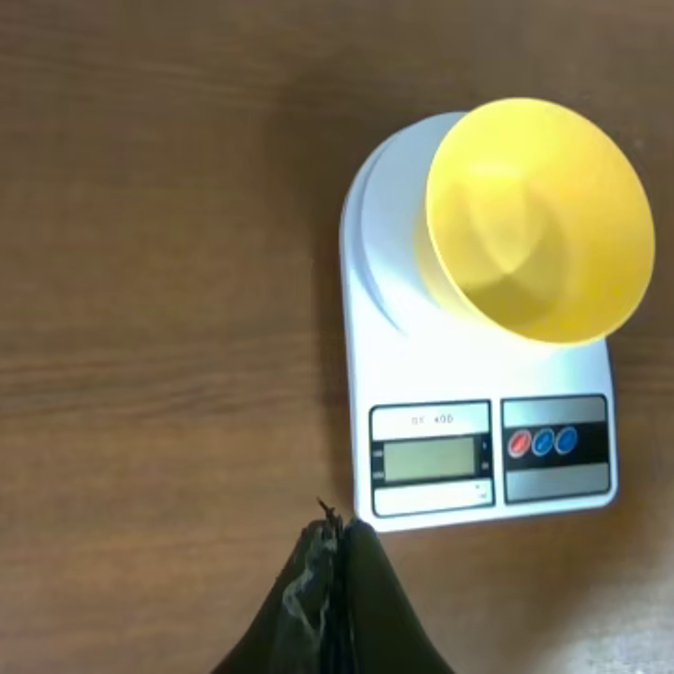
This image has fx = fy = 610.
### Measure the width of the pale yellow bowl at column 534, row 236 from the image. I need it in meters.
0.114 m.

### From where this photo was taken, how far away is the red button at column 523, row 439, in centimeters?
32.4 cm.

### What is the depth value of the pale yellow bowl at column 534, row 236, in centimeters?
32.5 cm.

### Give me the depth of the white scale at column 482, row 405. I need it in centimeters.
31.9 cm.

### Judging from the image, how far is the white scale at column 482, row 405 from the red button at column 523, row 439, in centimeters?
3.0 cm.

